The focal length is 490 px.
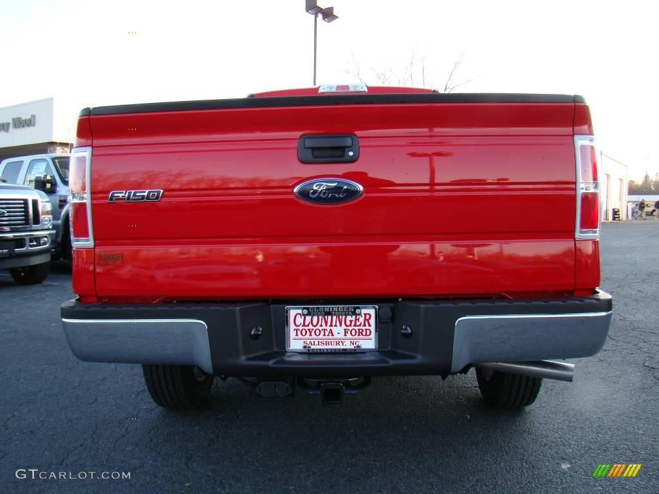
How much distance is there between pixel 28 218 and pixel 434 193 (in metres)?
7.40

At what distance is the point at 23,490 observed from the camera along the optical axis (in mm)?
2275

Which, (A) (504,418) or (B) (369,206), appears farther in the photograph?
(A) (504,418)

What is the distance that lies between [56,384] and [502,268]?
3.28 meters

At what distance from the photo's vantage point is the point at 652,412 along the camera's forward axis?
3057mm

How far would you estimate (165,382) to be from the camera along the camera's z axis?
2826mm

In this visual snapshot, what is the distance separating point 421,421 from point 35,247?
22.8 ft

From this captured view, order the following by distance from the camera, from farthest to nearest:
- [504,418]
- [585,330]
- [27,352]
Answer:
[27,352]
[504,418]
[585,330]

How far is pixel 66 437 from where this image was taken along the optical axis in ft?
9.20

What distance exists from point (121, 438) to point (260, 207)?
5.40ft

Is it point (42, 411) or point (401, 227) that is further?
point (42, 411)

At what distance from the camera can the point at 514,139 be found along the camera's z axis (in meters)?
2.17

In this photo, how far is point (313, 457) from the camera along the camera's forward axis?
8.32 ft

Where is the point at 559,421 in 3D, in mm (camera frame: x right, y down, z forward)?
(1379, 1047, 2938)

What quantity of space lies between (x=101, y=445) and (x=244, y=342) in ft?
3.97

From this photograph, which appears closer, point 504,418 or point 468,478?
point 468,478

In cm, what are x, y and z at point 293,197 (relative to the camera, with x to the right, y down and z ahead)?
(-16, -22, 217)

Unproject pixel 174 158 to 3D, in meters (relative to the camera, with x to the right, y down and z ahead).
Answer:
(-0.70, -0.40, 2.21)

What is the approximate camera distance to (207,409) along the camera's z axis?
314 centimetres

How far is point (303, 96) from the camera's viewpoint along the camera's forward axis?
2.23m

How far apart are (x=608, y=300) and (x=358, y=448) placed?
1.44 meters

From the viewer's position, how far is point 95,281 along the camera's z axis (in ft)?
7.38

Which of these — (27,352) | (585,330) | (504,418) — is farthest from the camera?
(27,352)
